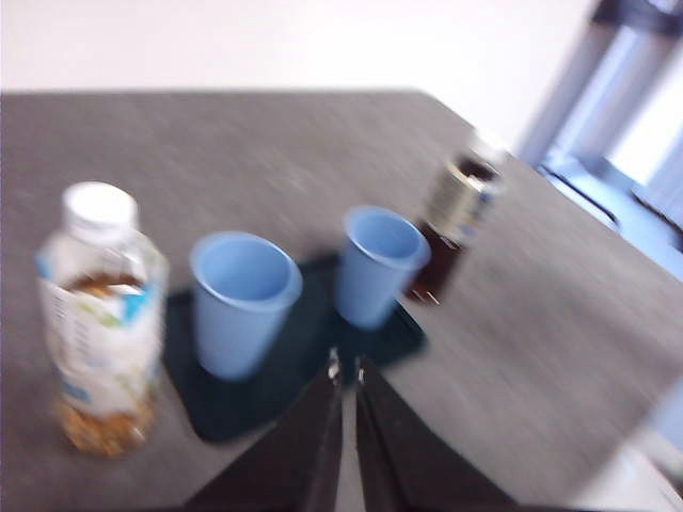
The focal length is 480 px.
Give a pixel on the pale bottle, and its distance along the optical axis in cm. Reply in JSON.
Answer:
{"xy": [101, 320], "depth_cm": 27.0}

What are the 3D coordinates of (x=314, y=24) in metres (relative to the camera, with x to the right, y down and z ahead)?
(-0.064, -0.424, 0.885)

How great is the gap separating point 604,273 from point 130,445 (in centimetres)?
72.1

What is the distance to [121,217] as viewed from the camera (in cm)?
26.1

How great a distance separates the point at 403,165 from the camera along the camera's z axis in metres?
0.858

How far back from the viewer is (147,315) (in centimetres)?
29.6

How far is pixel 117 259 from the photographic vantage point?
270mm

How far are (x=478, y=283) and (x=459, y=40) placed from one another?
0.745 metres

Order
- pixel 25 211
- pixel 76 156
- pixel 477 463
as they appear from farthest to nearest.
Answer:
pixel 76 156 > pixel 25 211 > pixel 477 463

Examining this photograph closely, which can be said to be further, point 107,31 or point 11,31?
point 107,31

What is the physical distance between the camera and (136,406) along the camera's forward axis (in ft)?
1.124

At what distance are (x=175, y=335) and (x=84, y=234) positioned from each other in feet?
0.689

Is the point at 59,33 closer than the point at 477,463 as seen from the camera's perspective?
No

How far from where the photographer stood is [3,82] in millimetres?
650

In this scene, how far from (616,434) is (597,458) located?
2.02 inches

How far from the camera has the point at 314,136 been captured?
83.5cm

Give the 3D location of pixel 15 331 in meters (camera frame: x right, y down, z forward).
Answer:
(-0.284, 0.064, 0.414)

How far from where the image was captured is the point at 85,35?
26.46 inches

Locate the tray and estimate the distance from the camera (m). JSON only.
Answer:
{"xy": [310, 357], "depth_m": 0.479}
